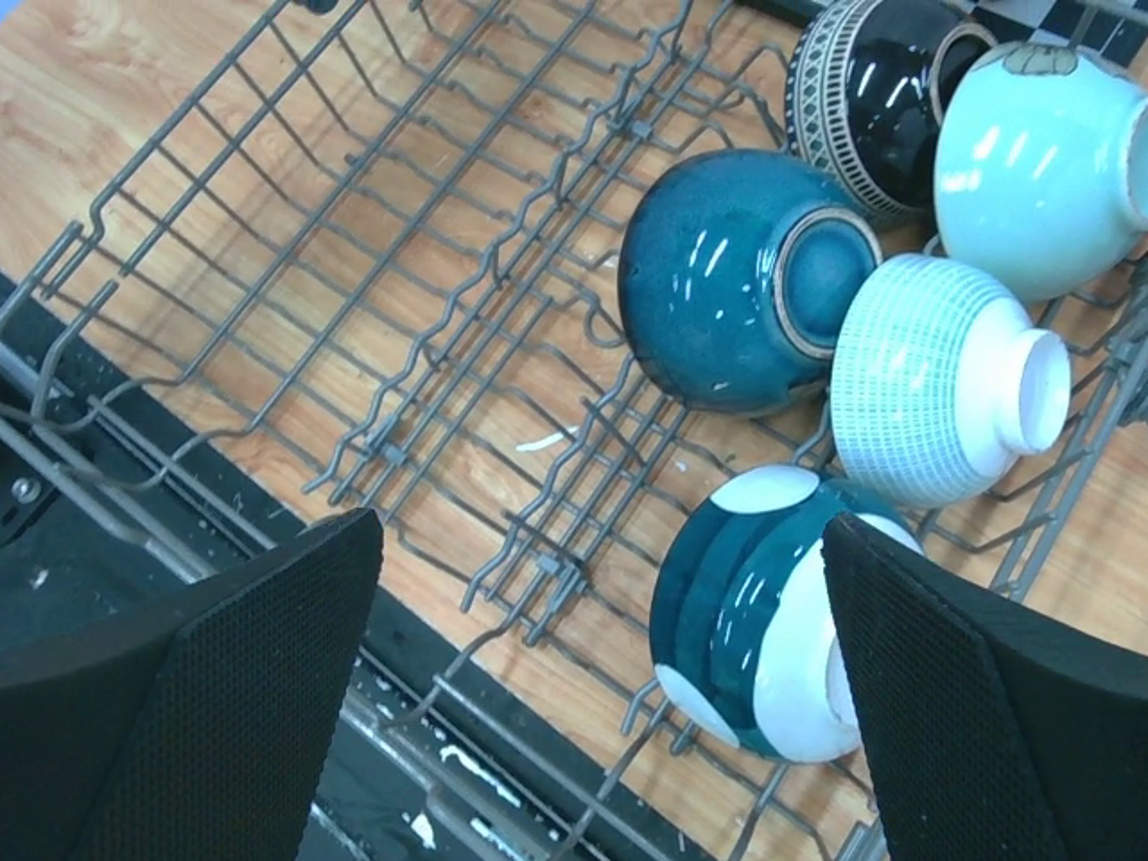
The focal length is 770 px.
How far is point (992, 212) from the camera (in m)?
0.322
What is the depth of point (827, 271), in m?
0.306
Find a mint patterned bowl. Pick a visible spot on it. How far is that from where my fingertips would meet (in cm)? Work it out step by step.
Where the fingertips would meet: at (598, 527), depth ≈ 14.9 cm
Mint patterned bowl: at (951, 377), depth ≈ 28.5 cm
Ahead = object depth − fingertip depth = 28.5 − 14.9 = 13.6 cm
Right of the fingertips ≈ 12.5 cm
Down from the fingertips ≈ -3.7 cm
Straight-line distance = √(ahead² + right² + down²) = √(13.6² + 12.5² + (-3.7)²) = 18.8 cm
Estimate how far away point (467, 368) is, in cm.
42.1
